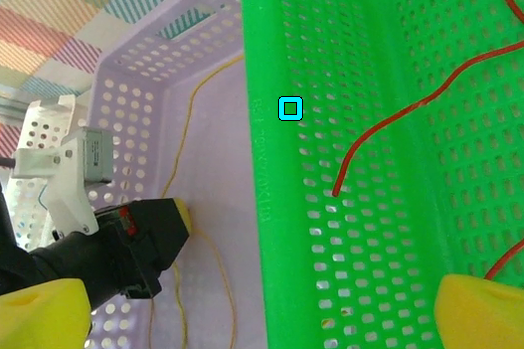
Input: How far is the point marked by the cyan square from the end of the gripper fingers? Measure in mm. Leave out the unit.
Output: 106
